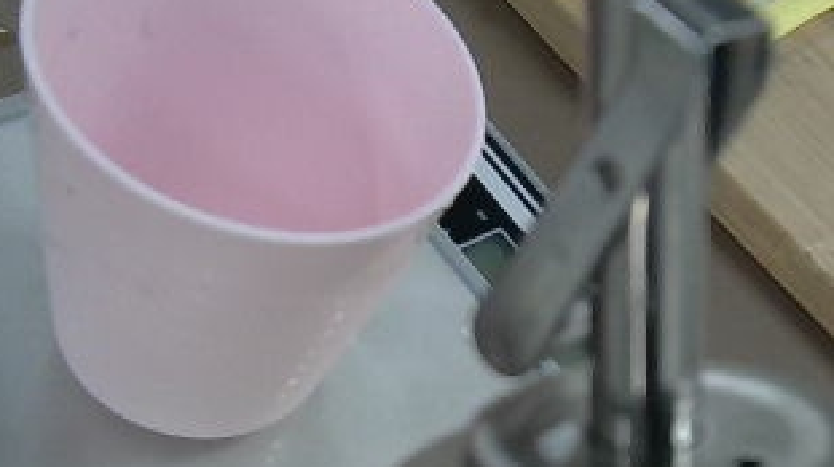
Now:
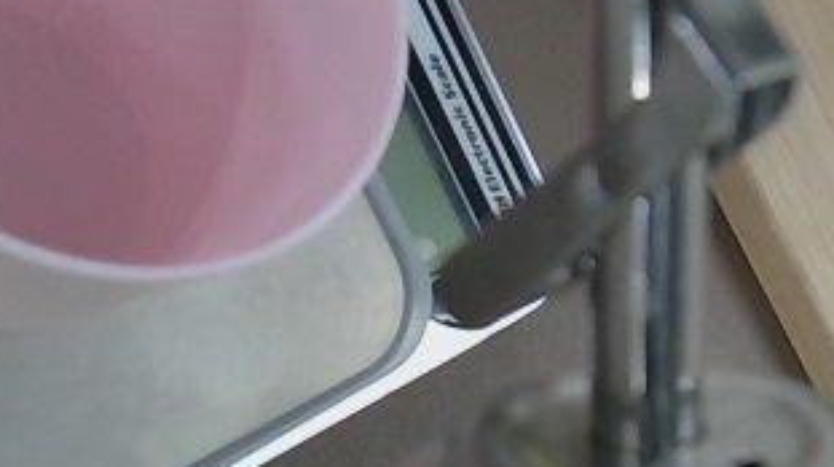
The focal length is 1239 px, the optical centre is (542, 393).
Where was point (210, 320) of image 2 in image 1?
[389, 428]
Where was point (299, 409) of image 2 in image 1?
out of view
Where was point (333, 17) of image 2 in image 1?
[429, 101]
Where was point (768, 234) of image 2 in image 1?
out of view
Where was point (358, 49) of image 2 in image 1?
[449, 111]
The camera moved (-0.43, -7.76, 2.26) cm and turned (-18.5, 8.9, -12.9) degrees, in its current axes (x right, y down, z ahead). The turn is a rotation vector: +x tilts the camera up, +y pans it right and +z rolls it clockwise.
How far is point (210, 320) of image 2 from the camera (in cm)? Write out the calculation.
Same point in image 1: (389, 428)
Lens distortion: small
With the camera's turn undone = (389, 428) rotated by (18.5, -8.9, 12.9) degrees = (219, -48)
Disparity in y = -48 - 320 = -368 px
Pixels from centre = -48 - 393 = -441 px
Depth = (focal length * move down - pixels from centre * move ahead) / disparity = (1239 * (-7.76) - (-441) * 2.26) / (-368) = (-9614.64 - (-996.66)) / (-368) = -8617.98 / (-368) = 23.4 cm
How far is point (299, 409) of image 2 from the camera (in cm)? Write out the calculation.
Same point in image 1: out of view, so can't triangulate
Estimated depth ≈ 24.3 cm
